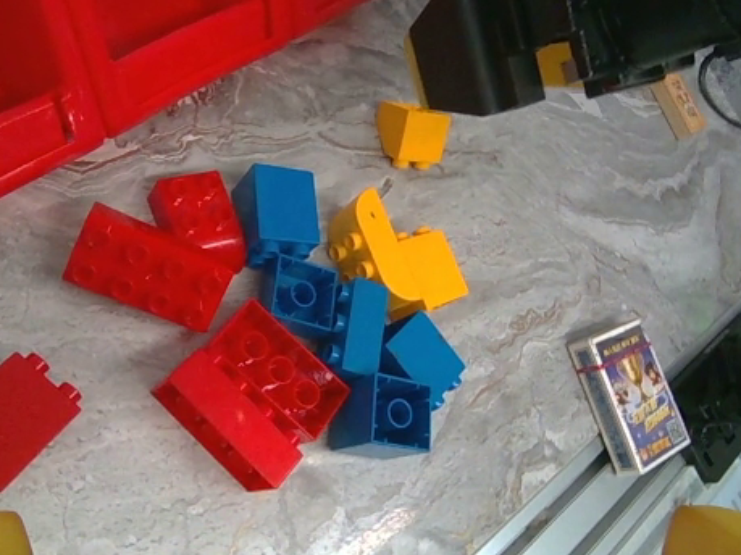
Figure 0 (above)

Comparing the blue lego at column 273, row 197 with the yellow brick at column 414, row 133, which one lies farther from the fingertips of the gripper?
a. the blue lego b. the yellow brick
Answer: b
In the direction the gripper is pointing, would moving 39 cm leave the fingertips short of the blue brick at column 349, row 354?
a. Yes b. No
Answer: b
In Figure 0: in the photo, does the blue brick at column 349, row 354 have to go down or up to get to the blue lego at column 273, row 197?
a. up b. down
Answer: a
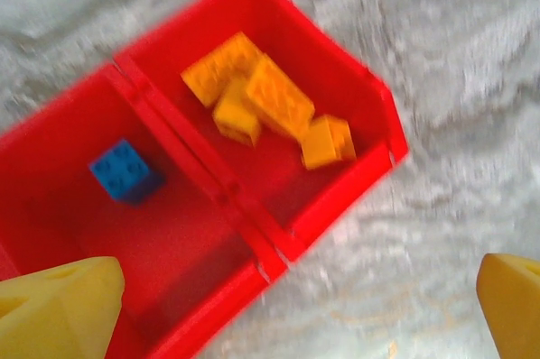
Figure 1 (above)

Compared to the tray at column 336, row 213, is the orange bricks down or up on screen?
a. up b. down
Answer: a
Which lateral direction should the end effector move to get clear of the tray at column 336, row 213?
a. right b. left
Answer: b
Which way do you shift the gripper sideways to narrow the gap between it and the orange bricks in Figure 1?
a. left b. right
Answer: a
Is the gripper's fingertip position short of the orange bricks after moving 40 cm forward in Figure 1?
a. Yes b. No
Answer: b
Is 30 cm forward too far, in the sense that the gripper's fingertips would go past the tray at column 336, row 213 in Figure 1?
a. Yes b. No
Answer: a
